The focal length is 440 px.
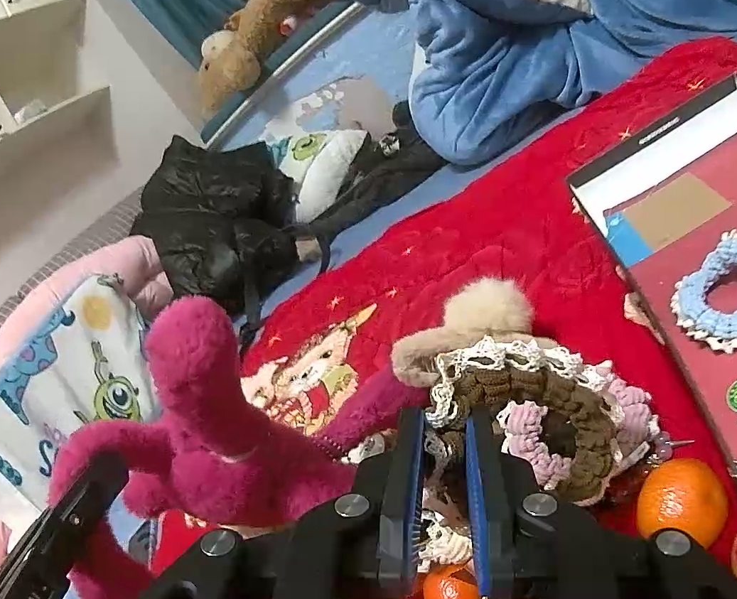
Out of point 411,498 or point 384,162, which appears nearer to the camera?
point 411,498

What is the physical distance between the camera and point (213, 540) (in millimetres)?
69

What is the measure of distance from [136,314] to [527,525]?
3.548 feet

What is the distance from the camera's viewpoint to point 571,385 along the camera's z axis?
0.398 feet

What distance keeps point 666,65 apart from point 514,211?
12.70 inches

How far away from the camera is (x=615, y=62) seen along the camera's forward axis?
1.739 ft

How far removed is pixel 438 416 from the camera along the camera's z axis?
0.390 ft

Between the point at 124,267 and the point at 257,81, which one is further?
the point at 257,81

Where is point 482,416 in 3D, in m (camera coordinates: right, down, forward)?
(0.030, 0.031, 0.111)

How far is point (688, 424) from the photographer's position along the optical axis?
6.23 inches

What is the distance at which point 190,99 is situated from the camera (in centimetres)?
145.5

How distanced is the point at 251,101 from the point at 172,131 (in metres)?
0.405

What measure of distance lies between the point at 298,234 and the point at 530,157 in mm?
678

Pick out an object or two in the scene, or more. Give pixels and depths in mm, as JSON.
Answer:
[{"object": "blue scrunchie", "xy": [725, 288], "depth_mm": 184}]

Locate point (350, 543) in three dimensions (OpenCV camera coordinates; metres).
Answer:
(-0.005, 0.046, 0.074)

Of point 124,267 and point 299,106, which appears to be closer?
point 124,267

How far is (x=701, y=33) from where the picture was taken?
435mm

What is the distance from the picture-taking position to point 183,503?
17.3cm
